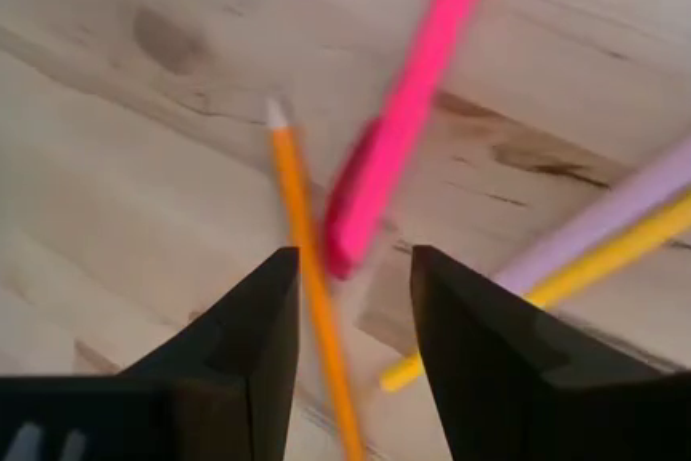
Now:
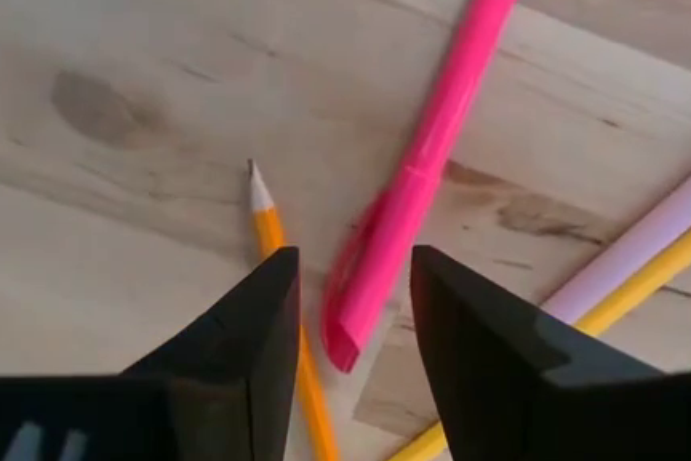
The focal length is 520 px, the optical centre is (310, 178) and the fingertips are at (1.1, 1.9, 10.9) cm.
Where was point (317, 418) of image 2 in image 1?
[321, 323]
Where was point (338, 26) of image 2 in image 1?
out of view
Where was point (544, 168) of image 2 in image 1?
[541, 105]
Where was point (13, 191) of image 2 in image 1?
[111, 104]
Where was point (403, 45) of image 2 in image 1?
out of view
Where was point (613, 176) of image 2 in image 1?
[618, 114]
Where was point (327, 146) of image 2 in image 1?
[335, 74]
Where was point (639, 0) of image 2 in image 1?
out of view
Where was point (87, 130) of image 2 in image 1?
[156, 57]
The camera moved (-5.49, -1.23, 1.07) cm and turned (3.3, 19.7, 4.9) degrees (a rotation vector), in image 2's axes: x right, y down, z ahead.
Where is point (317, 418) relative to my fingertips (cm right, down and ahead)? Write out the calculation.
Same point in image 1: (321, 323)
Lens distortion: small
With the camera's turn undone = (321, 323) rotated by (-3.3, -19.7, -4.9) degrees = (150, 371)
Disparity in x = 150 - 317 = -167 px
Pixels from centre = 150 - 310 = -160 px
Depth = (focal length * move right - pixels from centre * move ahead) / disparity = (520 * (-5.49) - (-160) * 1.07) / (-167) = (-2854.8 - (-171.2)) / (-167) = -2683.6 / (-167) = 16.1 cm
Right of the camera = (x - centre x) * depth / focal length = (317 - 310) * 16.1 / 520 = 0.2 cm
Down from the camera = (y - centre y) * depth / focal length = (418 - 178) * 16.1 / 520 = 7.4 cm
Offset = (right, down, depth) - fingertips = (0.2, 7.4, 16.1) - (1.1, 1.9, 10.9) = (-0.9, 5.5, 5.2) cm
Between the fingers? no
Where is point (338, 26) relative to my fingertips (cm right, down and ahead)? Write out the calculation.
Same point in image 1: out of view, so can't triangulate
Depth by eye: about 13.8 cm
Right of the camera = (x - centre x) * depth / focal length = (338 - 310) * 13.8 / 520 = 0.7 cm
Down from the camera = (y - centre y) * depth / focal length = (26 - 178) * 13.8 / 520 = -4.0 cm
Offset = (right, down, depth) - fingertips = (0.7, -4.0, 13.8) - (1.1, 1.9, 10.9) = (-0.4, -5.9, 2.9) cm
Between the fingers? no
